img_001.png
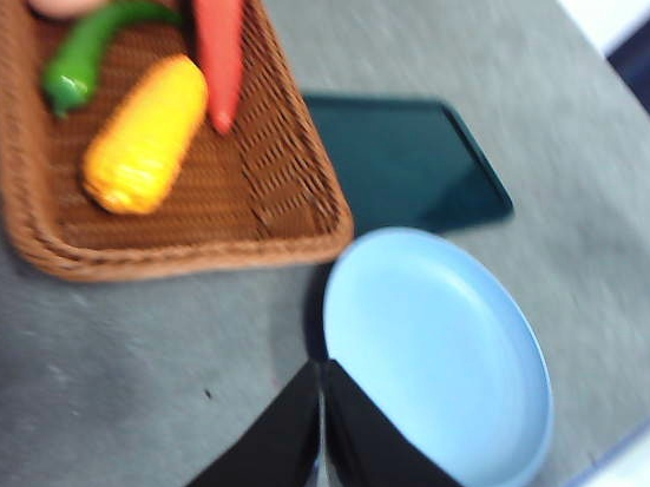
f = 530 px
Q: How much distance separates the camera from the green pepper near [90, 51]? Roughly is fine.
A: approx. 35 cm
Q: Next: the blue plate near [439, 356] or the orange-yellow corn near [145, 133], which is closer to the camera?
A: the orange-yellow corn
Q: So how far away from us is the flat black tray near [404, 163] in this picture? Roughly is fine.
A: approx. 52 cm
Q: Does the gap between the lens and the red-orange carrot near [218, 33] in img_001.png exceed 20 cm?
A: yep
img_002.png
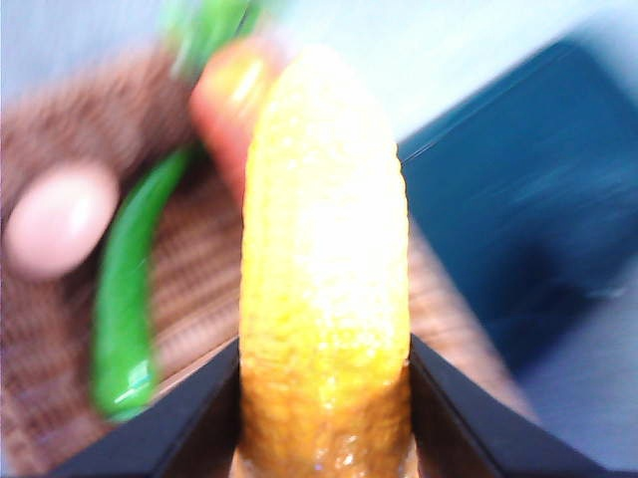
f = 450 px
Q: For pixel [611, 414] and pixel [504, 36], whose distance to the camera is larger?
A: pixel [504, 36]
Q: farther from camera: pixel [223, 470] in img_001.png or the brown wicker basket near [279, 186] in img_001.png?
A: the brown wicker basket near [279, 186] in img_001.png
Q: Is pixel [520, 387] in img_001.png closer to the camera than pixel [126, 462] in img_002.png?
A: nope
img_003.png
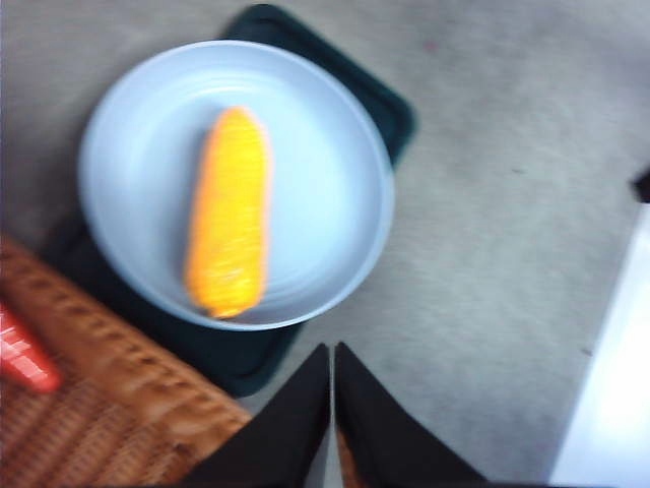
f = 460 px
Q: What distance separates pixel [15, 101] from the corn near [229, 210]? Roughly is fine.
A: approx. 17 cm
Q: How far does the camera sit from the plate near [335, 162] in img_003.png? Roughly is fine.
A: approx. 36 cm
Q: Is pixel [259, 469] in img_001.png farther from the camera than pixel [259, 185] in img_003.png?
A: nope
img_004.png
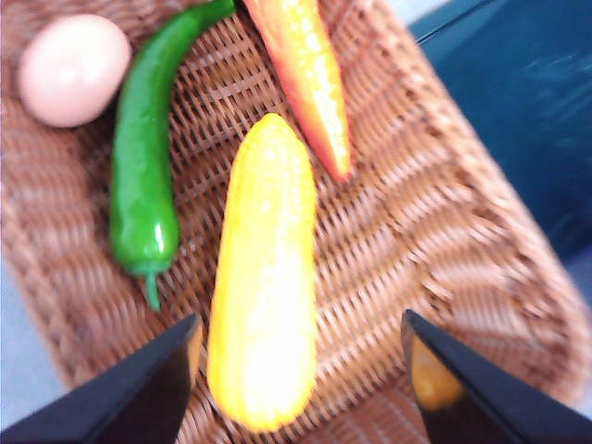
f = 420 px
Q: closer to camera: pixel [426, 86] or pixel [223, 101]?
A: pixel [426, 86]
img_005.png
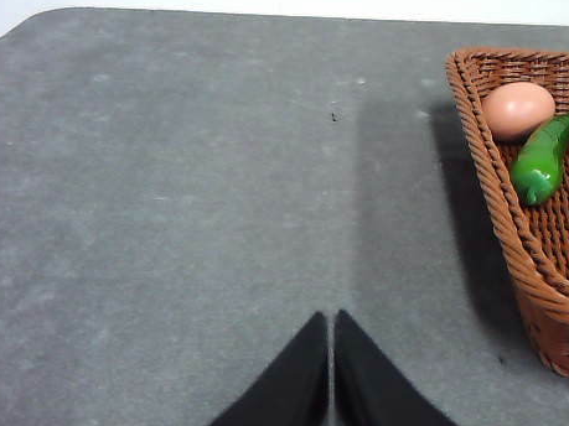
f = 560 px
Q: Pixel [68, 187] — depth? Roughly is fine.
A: approx. 39 cm
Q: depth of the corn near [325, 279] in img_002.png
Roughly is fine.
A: approx. 9 cm
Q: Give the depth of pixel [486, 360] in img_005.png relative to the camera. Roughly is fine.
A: approx. 26 cm
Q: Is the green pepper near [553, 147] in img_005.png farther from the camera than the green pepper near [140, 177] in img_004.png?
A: yep
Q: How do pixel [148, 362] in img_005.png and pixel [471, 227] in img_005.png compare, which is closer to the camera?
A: pixel [148, 362] in img_005.png
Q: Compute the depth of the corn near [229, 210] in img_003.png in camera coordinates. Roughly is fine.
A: approx. 28 cm
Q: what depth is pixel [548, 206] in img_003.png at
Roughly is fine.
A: approx. 42 cm
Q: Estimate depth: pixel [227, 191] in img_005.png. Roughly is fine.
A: approx. 38 cm
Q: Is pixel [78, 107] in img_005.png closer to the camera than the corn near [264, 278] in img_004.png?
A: nope
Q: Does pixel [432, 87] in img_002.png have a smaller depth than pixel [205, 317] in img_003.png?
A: nope
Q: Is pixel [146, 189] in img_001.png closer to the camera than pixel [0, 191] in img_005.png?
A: yep
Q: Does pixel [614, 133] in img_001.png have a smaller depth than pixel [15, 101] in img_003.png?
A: nope
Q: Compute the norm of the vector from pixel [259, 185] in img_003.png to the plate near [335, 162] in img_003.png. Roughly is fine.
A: approx. 8 cm
